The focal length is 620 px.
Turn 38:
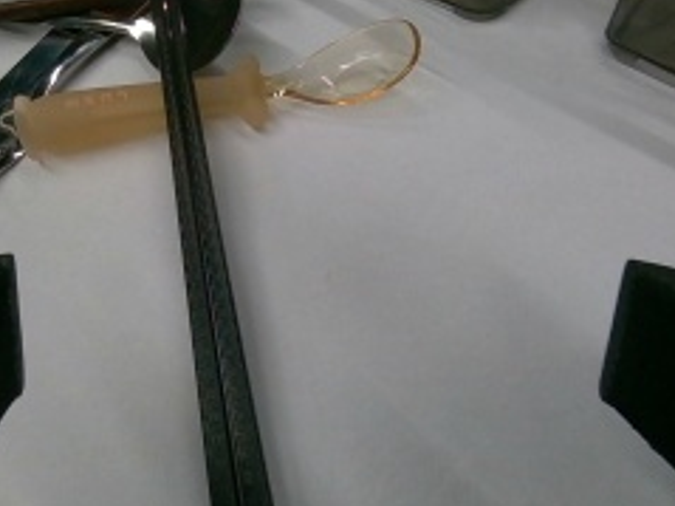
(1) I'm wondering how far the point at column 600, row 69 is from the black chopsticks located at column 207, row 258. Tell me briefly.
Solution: Approximately 14.0 centimeters.
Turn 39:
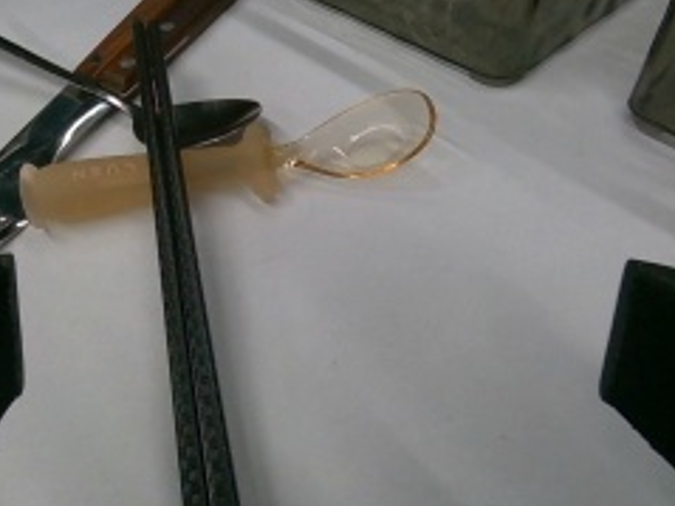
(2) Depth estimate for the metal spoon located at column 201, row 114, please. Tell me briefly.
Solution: Close to 19.9 centimeters.
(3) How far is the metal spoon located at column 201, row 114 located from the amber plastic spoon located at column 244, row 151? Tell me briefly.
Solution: Close to 2.4 centimeters.
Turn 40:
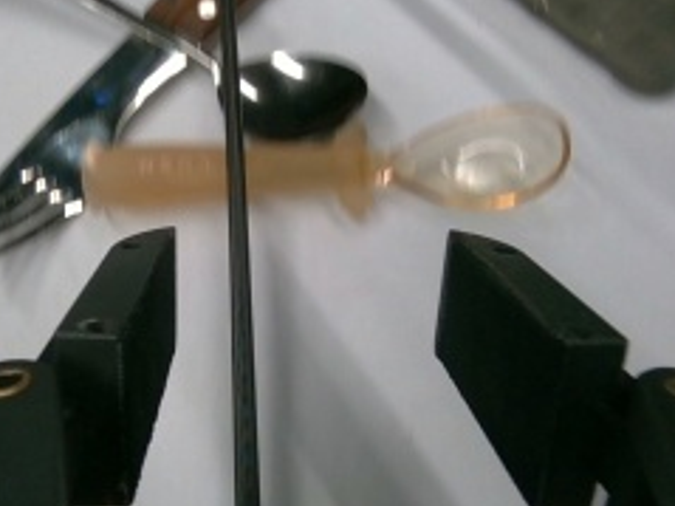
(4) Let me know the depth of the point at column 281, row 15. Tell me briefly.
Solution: Approximately 20.8 centimeters.
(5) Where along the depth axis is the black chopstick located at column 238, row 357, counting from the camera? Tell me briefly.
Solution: The black chopstick located at column 238, row 357 sits about 15.1 centimeters away.
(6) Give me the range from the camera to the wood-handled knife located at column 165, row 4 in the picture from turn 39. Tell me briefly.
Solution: That's 24.7 centimeters.
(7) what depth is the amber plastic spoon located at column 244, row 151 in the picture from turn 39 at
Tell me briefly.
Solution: It's roughly 18.8 centimeters from the lens.
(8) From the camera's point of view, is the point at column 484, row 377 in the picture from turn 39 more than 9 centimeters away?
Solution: Yes.
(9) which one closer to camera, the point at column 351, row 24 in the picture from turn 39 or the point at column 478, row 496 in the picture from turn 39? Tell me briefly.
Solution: The point at column 478, row 496 in the picture from turn 39 is nearer.
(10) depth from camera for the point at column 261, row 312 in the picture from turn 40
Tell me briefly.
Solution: Depth: 15.9 centimeters.
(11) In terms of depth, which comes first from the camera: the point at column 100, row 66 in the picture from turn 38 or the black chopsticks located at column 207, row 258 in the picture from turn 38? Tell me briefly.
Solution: Looks like the black chopsticks located at column 207, row 258 in the picture from turn 38.
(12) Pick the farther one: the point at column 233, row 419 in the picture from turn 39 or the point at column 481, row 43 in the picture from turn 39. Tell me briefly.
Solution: The farther one is the point at column 481, row 43 in the picture from turn 39.
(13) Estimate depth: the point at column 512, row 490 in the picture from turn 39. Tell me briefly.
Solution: The point at column 512, row 490 in the picture from turn 39 sits about 13.6 centimeters away.
